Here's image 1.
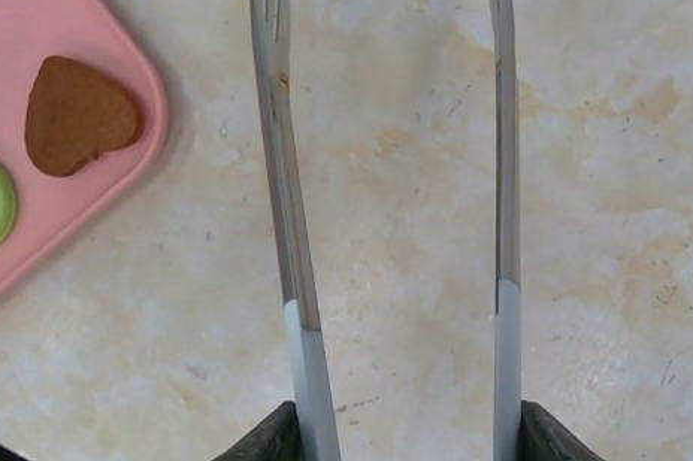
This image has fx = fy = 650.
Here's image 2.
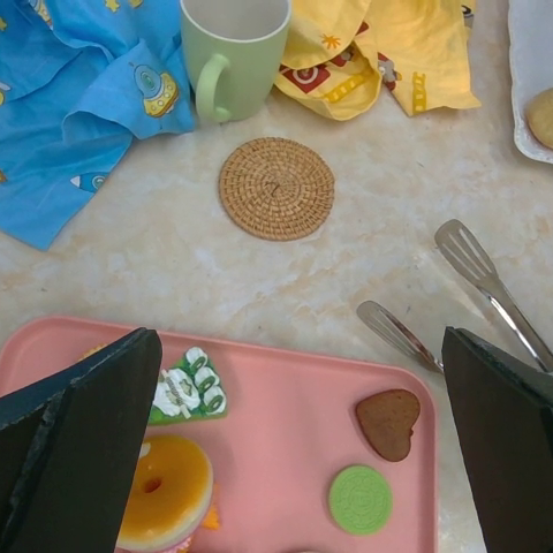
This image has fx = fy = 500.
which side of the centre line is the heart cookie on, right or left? right
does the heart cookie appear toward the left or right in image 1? left
